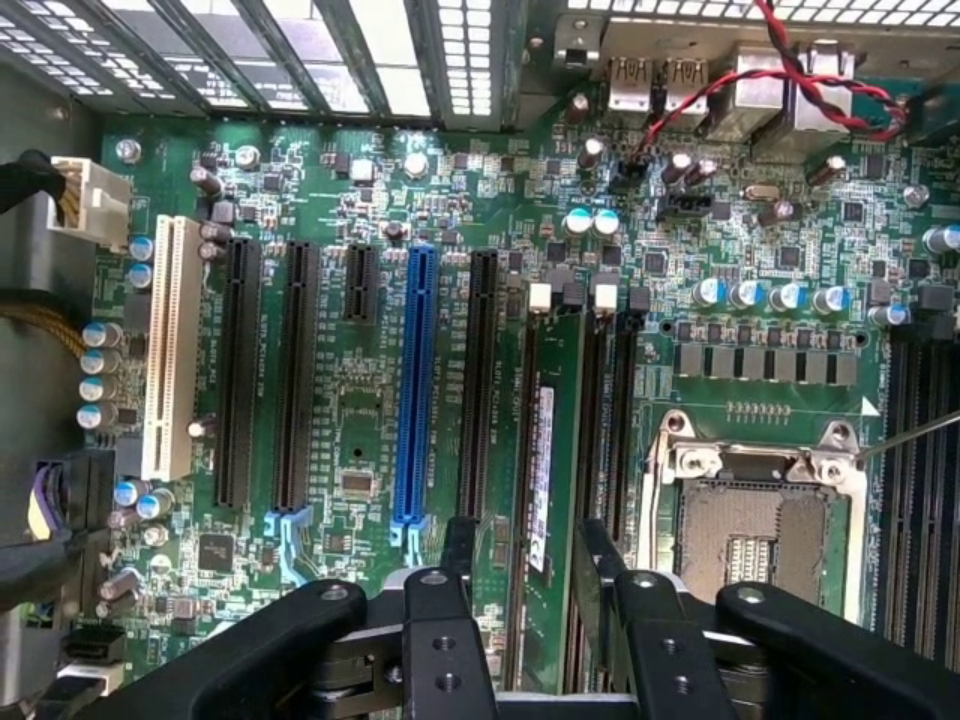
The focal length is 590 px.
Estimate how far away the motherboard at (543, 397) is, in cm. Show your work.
Real size ≈ 26.7 cm
Endpoints: (94, 383), (884, 408)
Apparent size = √((884 - 94)² + (408 - 383)²) = 790 px
Depth = focal length × real size / apparent size = 590 × 26.7 / 790 = 19.9 cm
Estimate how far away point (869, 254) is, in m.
0.200
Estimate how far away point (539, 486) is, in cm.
17.9
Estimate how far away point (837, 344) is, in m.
0.199
